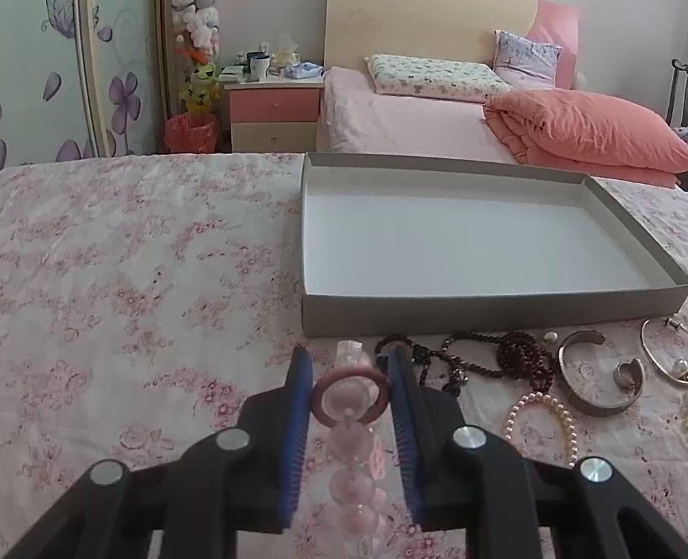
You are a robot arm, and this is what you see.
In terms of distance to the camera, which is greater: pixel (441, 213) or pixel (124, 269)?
pixel (441, 213)
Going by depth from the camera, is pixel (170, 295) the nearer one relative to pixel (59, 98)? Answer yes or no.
yes
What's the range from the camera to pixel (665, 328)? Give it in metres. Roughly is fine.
~0.28 metres
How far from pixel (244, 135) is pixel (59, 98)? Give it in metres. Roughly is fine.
~1.00 metres
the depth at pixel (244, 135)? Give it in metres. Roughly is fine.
~1.94 metres
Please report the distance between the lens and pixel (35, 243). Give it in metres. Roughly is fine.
~0.31 metres
